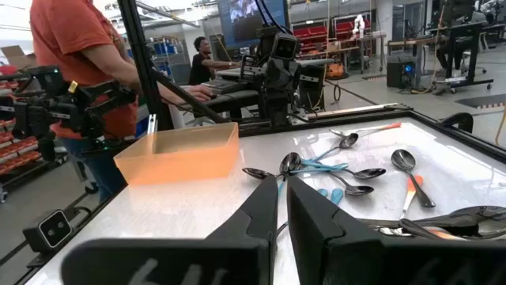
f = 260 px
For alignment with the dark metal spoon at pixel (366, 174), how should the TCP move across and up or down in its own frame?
right 7.0 inches, down 5.8 inches

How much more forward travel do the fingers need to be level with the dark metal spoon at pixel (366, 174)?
11.8 inches

